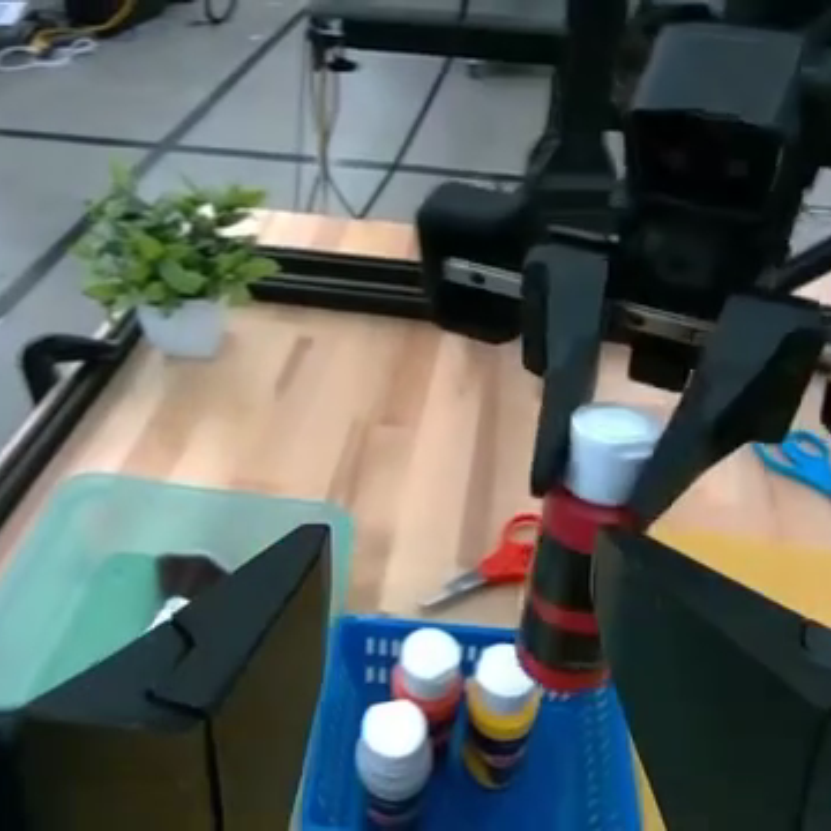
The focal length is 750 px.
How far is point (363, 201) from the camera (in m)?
2.687
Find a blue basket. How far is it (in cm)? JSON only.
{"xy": [571, 792], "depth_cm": 39.7}
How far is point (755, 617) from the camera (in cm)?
7.5
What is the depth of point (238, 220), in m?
0.630
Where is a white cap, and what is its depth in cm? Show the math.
Location: (504, 684)
Opposite edges: (484, 652), (519, 709)
Size in pixels = √((519 − 484)² + (709 − 652)²) = 67 px
Real size ≈ 2.9 cm
Distance = focal length × real size ÷ size in pixels = 750 × 2.9 ÷ 67 = 32.5 cm
